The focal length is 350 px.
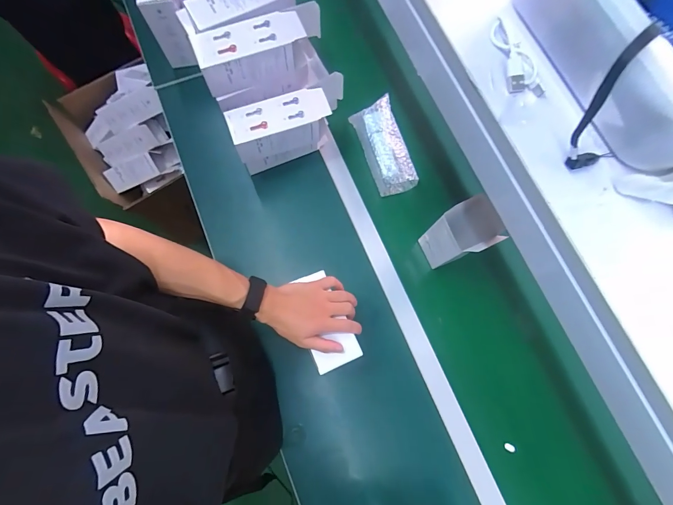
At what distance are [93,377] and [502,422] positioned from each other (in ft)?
2.211

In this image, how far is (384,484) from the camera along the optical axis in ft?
2.199

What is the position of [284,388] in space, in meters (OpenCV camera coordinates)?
(-0.099, 0.259, 0.657)

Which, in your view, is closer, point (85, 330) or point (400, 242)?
point (85, 330)

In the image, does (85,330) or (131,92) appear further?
(131,92)

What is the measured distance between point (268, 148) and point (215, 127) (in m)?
0.215

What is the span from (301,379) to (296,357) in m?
0.043

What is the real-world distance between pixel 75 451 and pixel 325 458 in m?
0.493

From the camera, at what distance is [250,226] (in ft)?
2.478

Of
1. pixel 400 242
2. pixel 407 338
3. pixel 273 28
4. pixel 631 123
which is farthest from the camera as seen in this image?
pixel 400 242

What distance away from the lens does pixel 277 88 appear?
68.6cm

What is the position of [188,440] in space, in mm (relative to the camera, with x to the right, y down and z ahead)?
(-138, 176, 322)

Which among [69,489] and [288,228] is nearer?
[69,489]

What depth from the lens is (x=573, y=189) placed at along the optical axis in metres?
0.264

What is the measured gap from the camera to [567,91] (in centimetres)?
28.2

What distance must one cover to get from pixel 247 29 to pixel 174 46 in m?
0.274

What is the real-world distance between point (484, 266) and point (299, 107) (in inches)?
17.97

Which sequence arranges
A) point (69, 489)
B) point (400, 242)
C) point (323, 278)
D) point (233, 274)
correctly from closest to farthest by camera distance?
point (69, 489), point (233, 274), point (323, 278), point (400, 242)

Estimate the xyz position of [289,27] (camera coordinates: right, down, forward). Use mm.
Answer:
(-81, -387, 593)

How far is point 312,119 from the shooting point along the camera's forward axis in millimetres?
641

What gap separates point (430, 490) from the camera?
641 mm

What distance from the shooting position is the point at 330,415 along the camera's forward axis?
25.17 inches

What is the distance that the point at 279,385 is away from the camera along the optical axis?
0.659 meters
